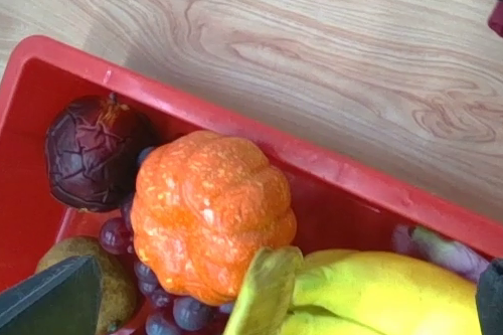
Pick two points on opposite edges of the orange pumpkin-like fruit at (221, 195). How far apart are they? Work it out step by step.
Actual size ~ 7.5 cm
Edge pixels: (150, 267), (263, 155)
Size in pixels = sqrt((263 - 150)**2 + (267 - 155)**2) = 159 px
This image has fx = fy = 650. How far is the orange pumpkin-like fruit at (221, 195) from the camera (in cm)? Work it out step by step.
Depth = focal length * actual size / size in pixels = 650 * 7.5 / 159 = 30.7 cm
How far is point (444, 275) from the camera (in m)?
0.303
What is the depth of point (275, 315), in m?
0.277
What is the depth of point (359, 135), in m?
0.376
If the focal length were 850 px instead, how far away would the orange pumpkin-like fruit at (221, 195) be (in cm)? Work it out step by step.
Depth = focal length * actual size / size in pixels = 850 * 7.5 / 159 = 40.1 cm
